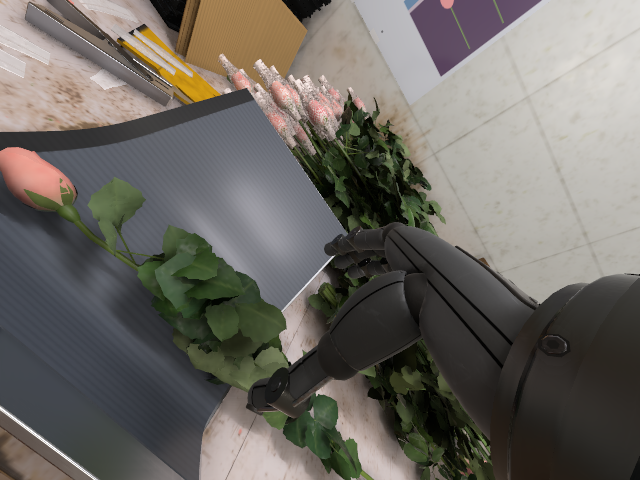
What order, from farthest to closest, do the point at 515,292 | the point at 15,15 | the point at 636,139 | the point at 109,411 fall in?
the point at 636,139, the point at 15,15, the point at 109,411, the point at 515,292

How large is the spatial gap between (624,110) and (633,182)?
200 millimetres

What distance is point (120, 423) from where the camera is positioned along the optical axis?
0.439ft

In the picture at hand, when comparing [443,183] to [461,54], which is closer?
[461,54]

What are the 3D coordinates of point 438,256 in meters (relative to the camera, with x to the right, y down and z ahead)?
(0.041, 0.006, 0.079)

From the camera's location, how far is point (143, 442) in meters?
0.138

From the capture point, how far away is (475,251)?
82.5 cm

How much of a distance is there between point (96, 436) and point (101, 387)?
0.034 metres

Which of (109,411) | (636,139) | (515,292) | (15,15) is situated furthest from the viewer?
(636,139)

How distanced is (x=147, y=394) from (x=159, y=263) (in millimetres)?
98

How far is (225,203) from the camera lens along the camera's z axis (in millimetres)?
302

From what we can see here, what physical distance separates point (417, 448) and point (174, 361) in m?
0.390

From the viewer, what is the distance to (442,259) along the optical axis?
77 mm

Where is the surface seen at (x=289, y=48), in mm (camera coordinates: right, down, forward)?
(-87, -548, 656)

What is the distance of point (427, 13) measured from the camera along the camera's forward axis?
1.968 feet

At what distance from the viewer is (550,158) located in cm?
65.6

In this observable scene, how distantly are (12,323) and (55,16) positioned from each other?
1.142 feet

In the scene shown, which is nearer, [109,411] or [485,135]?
[109,411]

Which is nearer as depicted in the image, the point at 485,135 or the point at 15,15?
the point at 15,15

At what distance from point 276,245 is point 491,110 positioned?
2.410 feet

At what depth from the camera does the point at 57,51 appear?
260 mm

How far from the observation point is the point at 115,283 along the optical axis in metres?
0.198

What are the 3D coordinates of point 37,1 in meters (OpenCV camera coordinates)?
(-0.330, -0.279, 0.268)
